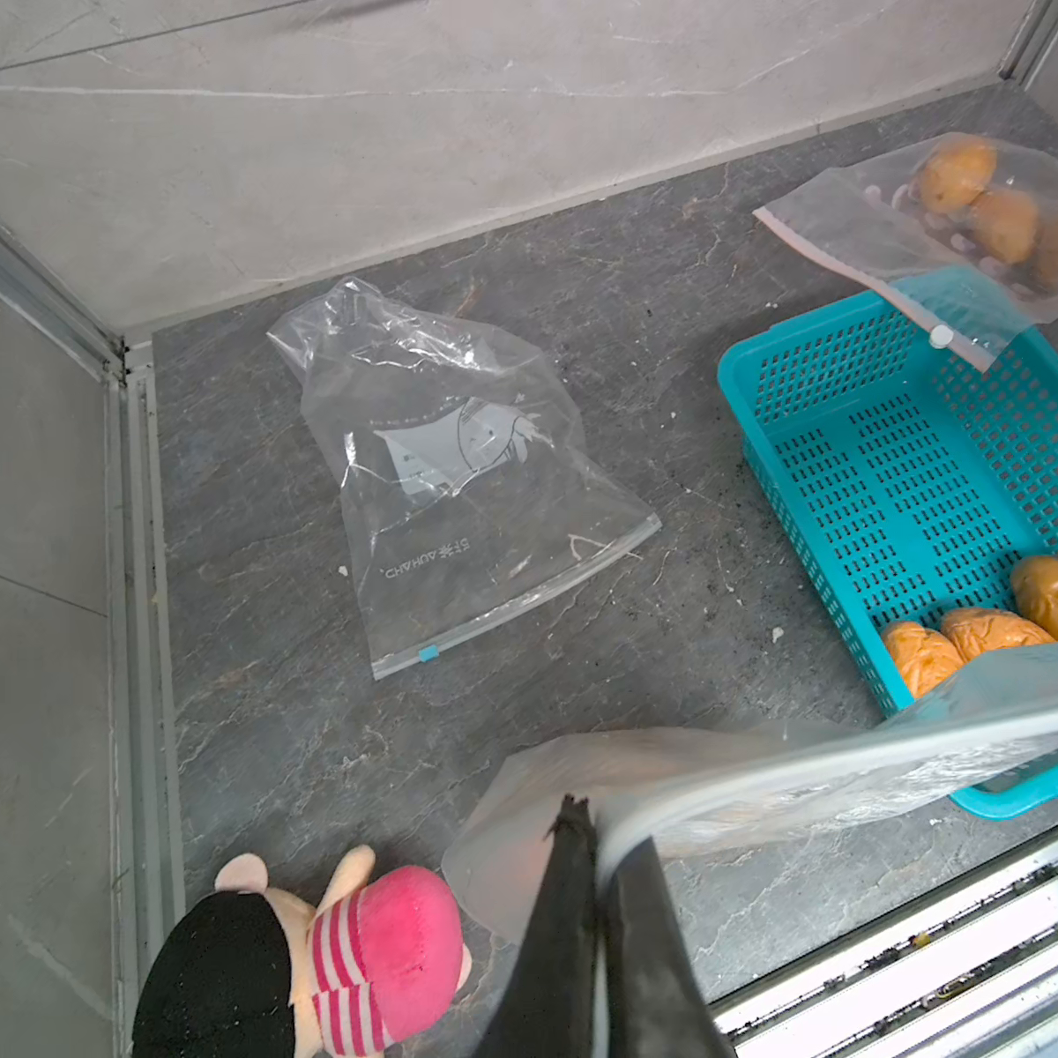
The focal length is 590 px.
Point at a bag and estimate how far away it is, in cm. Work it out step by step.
Location: (485, 516)
Edges: (356, 279), (523, 611)
Size in pixels = √((523 − 356)² + (611 − 279)²) = 372 px
Actual size ≈ 32.4 cm
Depth = focal length × actual size / size in pixels = 590 × 32.4 / 372 = 51.4 cm
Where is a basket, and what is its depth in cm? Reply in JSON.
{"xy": [932, 472], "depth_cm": 55.0}
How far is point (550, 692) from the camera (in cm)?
47.7
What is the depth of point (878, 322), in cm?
51.4
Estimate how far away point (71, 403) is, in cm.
59.2
